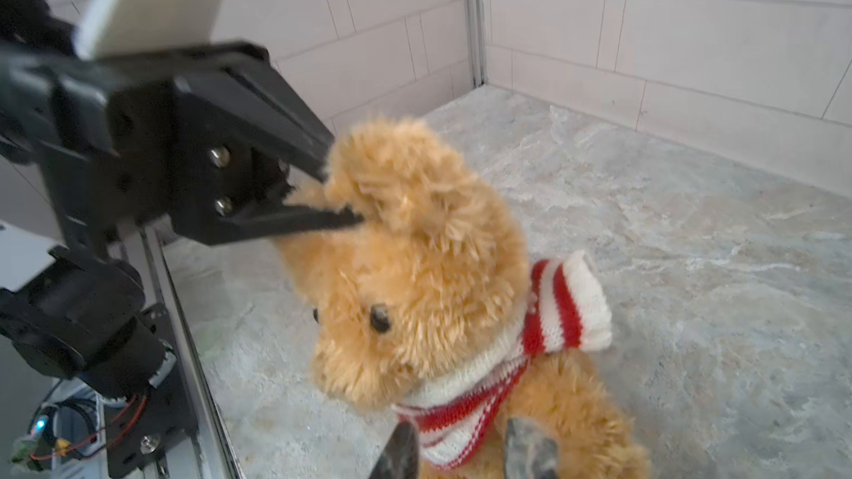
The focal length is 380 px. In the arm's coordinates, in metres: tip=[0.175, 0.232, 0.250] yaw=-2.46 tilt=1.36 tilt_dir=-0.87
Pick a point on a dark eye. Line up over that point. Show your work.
Dark eye: at (378, 313)
Spot straight below the gripper: below the image
Error right in the image ~ -0.028 m
Error up in the image ~ 0.051 m
Image right, in the arm's axes = (cos(yaw), sin(yaw)) = (cos(-2.46), sin(-2.46)) = (-0.777, -0.630)
Image up, in the arm's axes = (-sin(yaw), cos(yaw)) = (0.630, -0.777)
Move = error right * image right + error up * image up = -0.028 * (-0.777, -0.630) + 0.051 * (0.630, -0.777) = (0.054, -0.022) m
Goal = tip + move = (0.175, 0.232) + (0.054, -0.022) = (0.229, 0.210) m
Length of the move = sqrt(0.054**2 + (-0.022)**2) = 0.058 m
Lined up before the move (within 0.02 m)? 0.058 >= 0.02, so no
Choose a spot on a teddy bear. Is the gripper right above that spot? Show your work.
Teddy bear: at (460, 332)
Spot straight below the gripper: below the image
Error right in the image ~ 0.002 m
Error up in the image ~ 0.044 m
Image right, in the arm's axes = (cos(yaw), sin(yaw)) = (cos(-2.46), sin(-2.46)) = (-0.777, -0.630)
Image up, in the arm's axes = (-sin(yaw), cos(yaw)) = (0.630, -0.777)
Move = error right * image right + error up * image up = 0.002 * (-0.777, -0.630) + 0.044 * (0.630, -0.777) = (0.026, -0.035) m
Goal = tip + move = (0.175, 0.232) + (0.026, -0.035) = (0.201, 0.197) m
Length of the move = sqrt(0.026**2 + (-0.035)**2) = 0.044 m
Lined up (within 0.02 m)? 0.044 >= 0.02, so no
